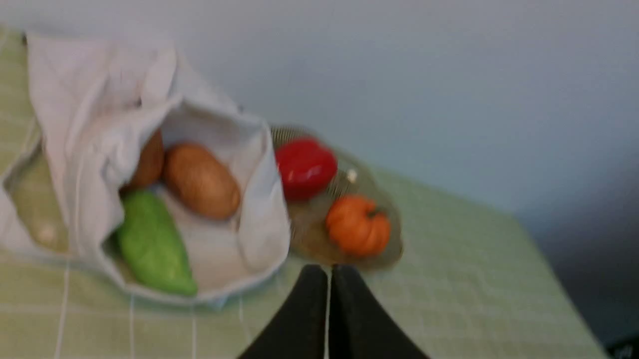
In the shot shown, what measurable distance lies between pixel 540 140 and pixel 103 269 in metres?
0.714

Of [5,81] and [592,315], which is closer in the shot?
[5,81]

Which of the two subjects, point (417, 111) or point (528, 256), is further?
point (528, 256)

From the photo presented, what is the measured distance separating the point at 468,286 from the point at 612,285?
77.0cm

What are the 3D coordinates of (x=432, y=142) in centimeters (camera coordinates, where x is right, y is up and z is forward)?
(17.8, 6.8, 72.5)

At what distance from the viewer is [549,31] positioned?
61.3cm

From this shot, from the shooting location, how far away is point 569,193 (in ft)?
2.987

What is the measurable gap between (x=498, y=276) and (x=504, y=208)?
20.8cm

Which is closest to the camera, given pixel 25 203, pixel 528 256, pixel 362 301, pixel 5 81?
pixel 362 301

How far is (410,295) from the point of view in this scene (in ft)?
1.854

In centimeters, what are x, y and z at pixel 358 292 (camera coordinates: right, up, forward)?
(0.8, -2.3, 9.7)

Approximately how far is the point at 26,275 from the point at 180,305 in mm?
111

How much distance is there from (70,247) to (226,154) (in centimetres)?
17.2

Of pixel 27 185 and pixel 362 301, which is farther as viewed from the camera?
pixel 27 185

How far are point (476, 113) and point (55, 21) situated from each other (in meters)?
0.568

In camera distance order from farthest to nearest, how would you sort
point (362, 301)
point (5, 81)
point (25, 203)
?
point (5, 81) → point (25, 203) → point (362, 301)

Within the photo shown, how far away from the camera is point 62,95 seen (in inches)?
16.60

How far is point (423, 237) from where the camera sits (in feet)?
2.242

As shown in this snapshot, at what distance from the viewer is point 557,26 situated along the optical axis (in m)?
0.608

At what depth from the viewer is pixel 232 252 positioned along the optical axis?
1.399 ft

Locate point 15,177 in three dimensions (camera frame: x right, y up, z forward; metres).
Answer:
(-0.243, 0.006, 0.359)

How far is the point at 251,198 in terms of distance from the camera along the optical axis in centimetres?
43.2

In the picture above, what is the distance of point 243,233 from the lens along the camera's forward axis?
16.80 inches
